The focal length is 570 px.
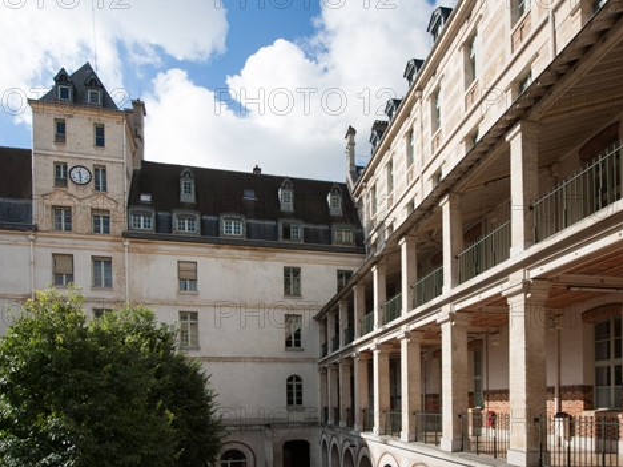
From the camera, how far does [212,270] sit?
3285cm

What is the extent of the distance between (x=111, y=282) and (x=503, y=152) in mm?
25412

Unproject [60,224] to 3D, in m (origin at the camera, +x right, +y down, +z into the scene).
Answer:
(-13.23, -0.48, 31.14)

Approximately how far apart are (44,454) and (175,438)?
13.6ft

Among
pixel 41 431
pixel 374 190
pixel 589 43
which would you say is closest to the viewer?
pixel 589 43

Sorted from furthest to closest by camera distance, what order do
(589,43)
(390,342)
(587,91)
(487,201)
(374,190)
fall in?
(374,190), (390,342), (487,201), (587,91), (589,43)

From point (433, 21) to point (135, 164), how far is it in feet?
68.5

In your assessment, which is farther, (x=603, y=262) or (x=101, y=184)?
(x=101, y=184)

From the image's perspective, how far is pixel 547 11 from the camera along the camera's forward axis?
43.9 feet

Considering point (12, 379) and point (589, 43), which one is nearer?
point (589, 43)

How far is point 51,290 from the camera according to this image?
1477cm

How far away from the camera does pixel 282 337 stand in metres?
33.3

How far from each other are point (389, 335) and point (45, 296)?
32.6ft

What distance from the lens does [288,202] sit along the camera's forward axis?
118ft

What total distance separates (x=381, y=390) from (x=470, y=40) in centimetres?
1170

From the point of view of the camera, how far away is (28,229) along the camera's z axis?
1195 inches

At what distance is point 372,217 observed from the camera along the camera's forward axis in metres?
32.3

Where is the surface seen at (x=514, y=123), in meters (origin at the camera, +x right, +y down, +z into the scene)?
(3.58, -1.95, 9.95)

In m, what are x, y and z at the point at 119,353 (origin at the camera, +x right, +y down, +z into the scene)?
(-4.70, 2.94, 14.29)

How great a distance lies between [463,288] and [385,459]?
336 inches

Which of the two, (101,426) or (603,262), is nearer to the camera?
(603,262)

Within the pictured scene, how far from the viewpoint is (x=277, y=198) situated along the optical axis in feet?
121

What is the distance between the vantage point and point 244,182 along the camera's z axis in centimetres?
3751
